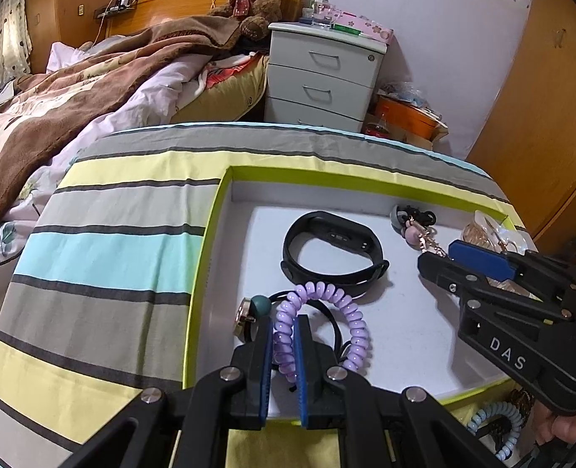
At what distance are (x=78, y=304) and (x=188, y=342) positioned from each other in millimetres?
99

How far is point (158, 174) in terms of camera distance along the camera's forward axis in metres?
0.204

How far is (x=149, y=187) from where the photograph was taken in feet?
0.632

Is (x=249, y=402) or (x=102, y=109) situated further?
(x=102, y=109)

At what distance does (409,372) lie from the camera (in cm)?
12.4

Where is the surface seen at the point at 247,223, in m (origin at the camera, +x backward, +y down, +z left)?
(-0.178, -0.008, 0.028)

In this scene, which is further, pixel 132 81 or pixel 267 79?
pixel 267 79

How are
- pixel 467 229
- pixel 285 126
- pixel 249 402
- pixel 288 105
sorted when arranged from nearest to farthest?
pixel 249 402 < pixel 467 229 < pixel 285 126 < pixel 288 105

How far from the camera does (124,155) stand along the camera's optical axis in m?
0.221

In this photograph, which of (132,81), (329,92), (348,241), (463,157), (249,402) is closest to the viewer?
(249,402)

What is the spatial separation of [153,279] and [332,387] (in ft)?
0.407

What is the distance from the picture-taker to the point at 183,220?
17.4cm

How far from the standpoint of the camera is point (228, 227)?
0.555 ft

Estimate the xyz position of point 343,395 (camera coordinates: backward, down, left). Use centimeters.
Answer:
(-6.4, 4.7, -1.7)

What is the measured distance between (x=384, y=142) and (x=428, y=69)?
109.9 centimetres

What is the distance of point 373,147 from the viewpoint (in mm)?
278

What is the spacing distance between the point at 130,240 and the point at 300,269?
120 millimetres

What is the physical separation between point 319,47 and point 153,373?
3.061 ft

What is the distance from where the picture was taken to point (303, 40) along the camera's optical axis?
68.9 centimetres

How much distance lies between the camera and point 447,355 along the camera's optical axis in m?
0.132

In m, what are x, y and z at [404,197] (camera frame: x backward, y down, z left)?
(-0.191, -0.031, -0.093)

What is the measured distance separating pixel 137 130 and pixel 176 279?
0.221 meters
